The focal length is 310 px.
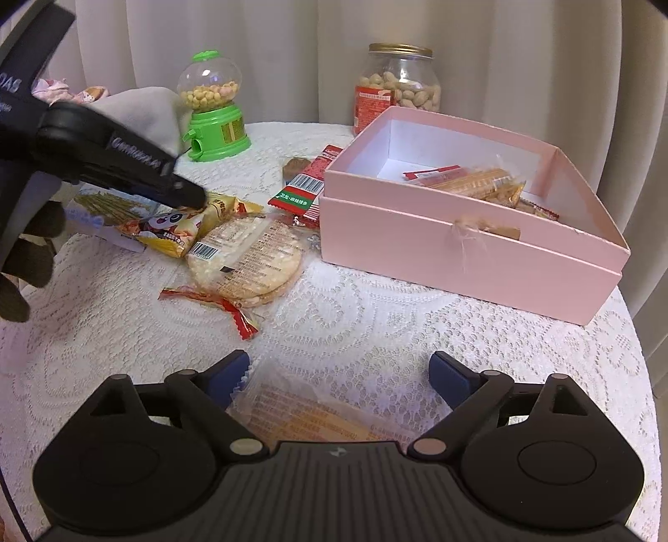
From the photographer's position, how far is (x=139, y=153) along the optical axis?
135 millimetres

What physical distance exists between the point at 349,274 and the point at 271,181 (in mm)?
160

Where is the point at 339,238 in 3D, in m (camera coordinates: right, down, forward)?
(0.001, -0.028, 0.195)

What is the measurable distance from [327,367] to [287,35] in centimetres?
49.8

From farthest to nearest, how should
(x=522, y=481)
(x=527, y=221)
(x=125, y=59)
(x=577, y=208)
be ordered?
(x=125, y=59) > (x=577, y=208) > (x=527, y=221) > (x=522, y=481)

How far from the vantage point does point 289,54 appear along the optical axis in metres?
0.403

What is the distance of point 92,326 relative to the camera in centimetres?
16.9

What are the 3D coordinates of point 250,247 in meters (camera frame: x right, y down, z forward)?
(-0.058, -0.023, 0.200)

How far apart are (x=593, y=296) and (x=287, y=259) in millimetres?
205

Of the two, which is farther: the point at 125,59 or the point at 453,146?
the point at 125,59

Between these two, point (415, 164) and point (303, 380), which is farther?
point (415, 164)

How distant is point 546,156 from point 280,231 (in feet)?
0.964

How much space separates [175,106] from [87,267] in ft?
0.890

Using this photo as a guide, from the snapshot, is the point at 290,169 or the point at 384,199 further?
the point at 290,169

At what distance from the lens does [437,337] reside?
16.9 cm

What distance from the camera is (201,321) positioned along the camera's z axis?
0.177m

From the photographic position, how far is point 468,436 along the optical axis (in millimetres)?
60

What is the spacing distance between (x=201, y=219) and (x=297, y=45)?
1.265 feet

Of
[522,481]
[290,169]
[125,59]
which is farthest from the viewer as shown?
[125,59]

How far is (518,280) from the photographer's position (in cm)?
16.9

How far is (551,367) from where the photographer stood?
149mm

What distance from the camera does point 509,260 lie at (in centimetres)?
16.2

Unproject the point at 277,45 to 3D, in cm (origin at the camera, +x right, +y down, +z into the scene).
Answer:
(-9.8, -38.2, 38.8)
